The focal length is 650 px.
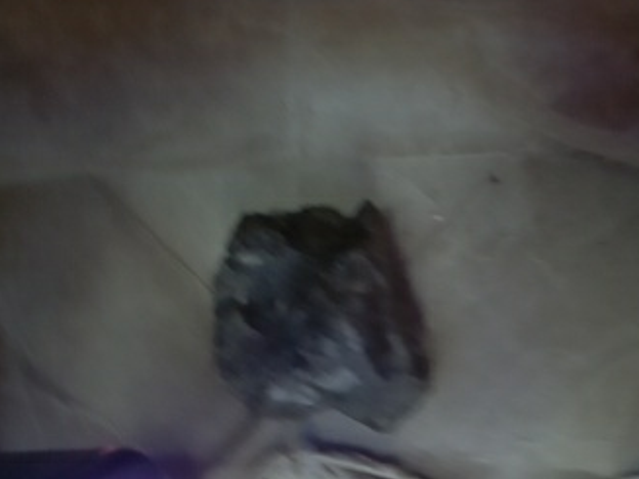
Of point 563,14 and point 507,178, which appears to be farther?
point 507,178

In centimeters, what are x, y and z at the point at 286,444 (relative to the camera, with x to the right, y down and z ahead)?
(-0.6, 3.6, 11.3)

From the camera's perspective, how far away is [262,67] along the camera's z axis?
0.110m

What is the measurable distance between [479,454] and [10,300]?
3.33 inches

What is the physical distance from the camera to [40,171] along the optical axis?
11.5 centimetres

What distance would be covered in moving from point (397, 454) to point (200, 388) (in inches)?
1.43

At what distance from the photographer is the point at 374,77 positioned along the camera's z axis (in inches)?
4.37

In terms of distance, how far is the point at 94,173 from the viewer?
116 millimetres

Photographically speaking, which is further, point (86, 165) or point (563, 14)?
point (86, 165)

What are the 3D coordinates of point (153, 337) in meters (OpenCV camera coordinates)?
(-0.029, 0.017, 0.115)

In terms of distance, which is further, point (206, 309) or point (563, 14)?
point (206, 309)

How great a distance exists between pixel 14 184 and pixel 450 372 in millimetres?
82

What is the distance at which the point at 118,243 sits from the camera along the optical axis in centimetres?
11.7

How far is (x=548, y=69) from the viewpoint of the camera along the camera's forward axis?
10.0 cm

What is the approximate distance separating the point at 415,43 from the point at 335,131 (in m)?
0.021

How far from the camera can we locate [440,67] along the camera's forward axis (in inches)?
4.28

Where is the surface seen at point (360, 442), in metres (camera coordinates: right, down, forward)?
(0.007, 0.036, 0.112)

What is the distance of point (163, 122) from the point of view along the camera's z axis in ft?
0.374

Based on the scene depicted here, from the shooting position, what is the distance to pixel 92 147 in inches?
4.52

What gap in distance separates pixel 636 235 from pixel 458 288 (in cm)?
3.3

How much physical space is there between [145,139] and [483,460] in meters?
0.081
